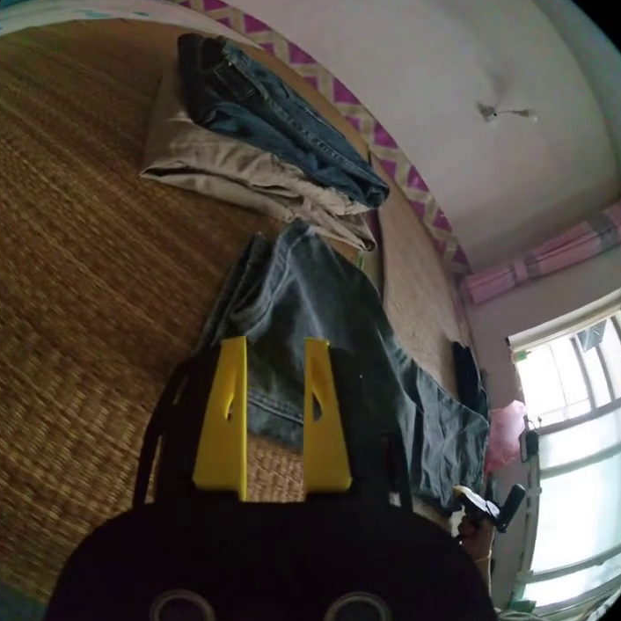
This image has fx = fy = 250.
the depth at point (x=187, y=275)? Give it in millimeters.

249 mm

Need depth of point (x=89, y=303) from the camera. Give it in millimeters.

162 mm

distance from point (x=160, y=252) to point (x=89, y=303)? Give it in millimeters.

96 mm

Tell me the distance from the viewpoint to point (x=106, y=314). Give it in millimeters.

171 mm

